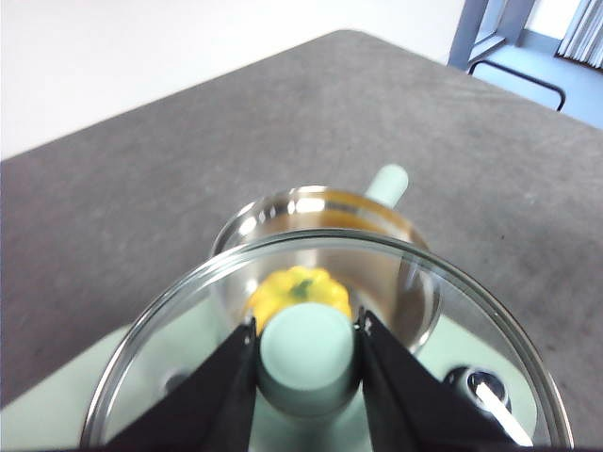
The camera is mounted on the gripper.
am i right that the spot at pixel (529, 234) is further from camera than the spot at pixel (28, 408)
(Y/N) Y
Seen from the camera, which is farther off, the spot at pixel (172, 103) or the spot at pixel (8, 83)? the spot at pixel (172, 103)
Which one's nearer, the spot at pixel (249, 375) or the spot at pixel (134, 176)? the spot at pixel (249, 375)
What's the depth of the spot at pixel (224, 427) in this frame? around 7.8 cm
